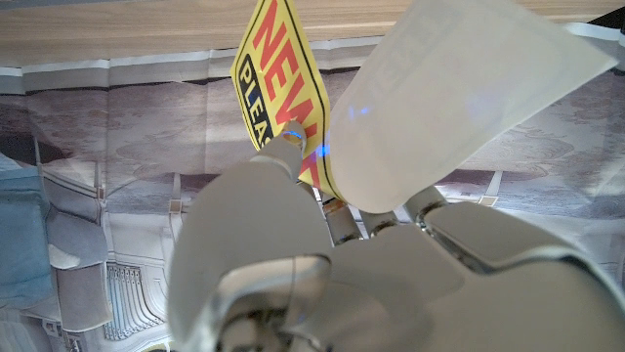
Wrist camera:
> Tell me the distance from the viewpoint to the spot at pixel (181, 214).
41.9 centimetres
> At what distance from the camera does the spot at pixel (157, 305) appear?
48.2 centimetres
> Of the two, the spot at pixel (60, 300) and the spot at pixel (105, 161), which is closest to the camera?
the spot at pixel (105, 161)
